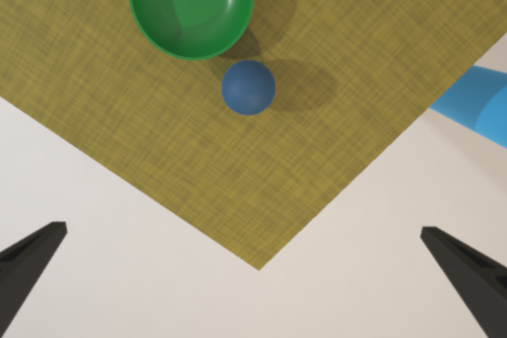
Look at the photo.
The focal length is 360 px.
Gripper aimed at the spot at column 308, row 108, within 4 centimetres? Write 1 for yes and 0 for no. 0
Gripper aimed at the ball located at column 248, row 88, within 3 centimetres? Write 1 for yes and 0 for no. 1
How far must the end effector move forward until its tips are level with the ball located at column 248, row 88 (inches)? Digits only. 9.9
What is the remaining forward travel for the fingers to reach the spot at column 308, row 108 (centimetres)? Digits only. 30.7
